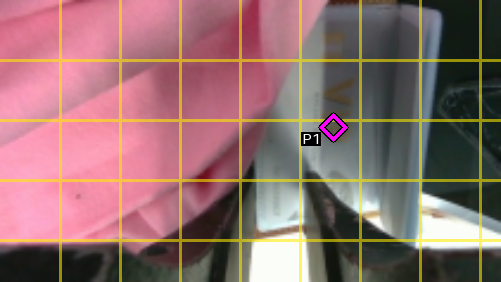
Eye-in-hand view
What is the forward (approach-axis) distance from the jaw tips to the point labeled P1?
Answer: 12 mm
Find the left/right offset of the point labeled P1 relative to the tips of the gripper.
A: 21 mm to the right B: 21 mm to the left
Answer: A: 21 mm to the right
